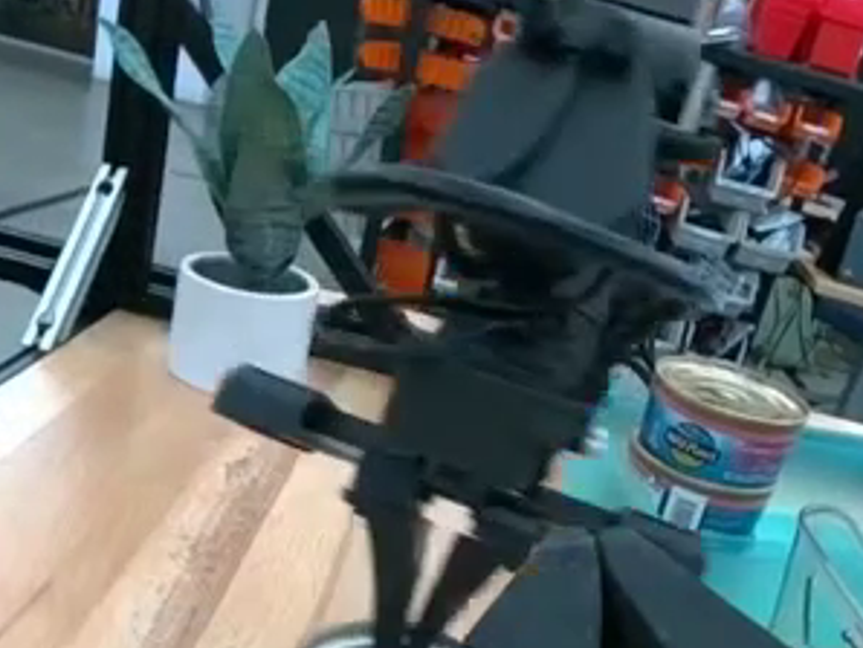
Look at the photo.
Prompt: Is the labelled tin can located at (719, 426) small enough across to fit a 30 mm opening?
1. No 2. Yes
Response: 1

